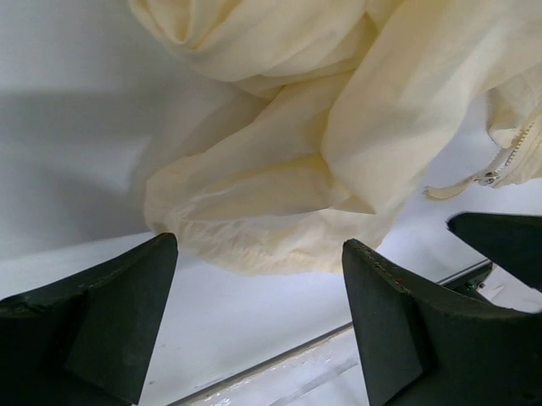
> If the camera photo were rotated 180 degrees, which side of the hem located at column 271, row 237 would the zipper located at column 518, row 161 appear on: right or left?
left
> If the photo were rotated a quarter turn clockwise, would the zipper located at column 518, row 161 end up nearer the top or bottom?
bottom
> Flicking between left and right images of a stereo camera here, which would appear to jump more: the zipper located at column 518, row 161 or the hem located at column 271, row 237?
the hem
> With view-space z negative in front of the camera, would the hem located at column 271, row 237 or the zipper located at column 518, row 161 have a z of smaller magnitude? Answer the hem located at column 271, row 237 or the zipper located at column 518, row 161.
the hem
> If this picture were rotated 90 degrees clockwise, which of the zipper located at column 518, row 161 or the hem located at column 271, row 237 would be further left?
the hem
